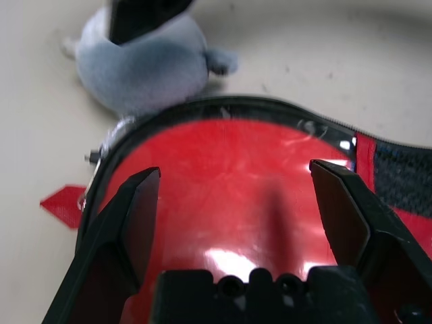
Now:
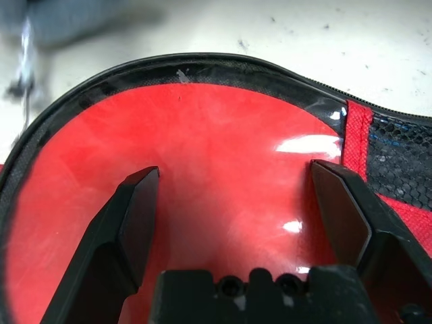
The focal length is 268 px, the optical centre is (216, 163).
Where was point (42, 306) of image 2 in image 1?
hidden
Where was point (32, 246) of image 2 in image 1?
hidden
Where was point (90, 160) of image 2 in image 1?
hidden
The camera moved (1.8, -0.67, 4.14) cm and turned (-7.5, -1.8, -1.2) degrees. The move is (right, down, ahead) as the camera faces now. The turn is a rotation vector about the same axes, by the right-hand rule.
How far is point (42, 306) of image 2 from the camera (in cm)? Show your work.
Match in image 1: hidden, so can't triangulate
Depth by eye ~ 11.4 cm
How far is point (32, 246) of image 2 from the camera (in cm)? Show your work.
Match in image 1: hidden, so can't triangulate
Depth by eye ~ 12.2 cm
